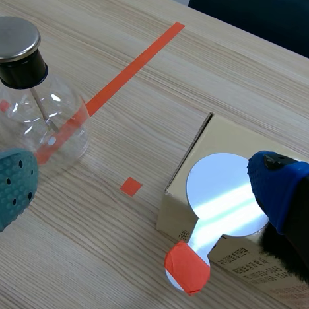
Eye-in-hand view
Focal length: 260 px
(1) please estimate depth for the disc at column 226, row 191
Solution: It's about 19.8 centimeters away.
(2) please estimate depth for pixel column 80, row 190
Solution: It's about 30.2 centimeters away.
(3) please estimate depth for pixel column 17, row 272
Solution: It's about 25.6 centimeters away.
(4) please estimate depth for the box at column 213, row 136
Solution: It's about 22.4 centimeters away.
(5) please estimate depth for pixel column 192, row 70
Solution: It's about 41.4 centimeters away.
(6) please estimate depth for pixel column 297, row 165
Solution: It's about 8.5 centimeters away.
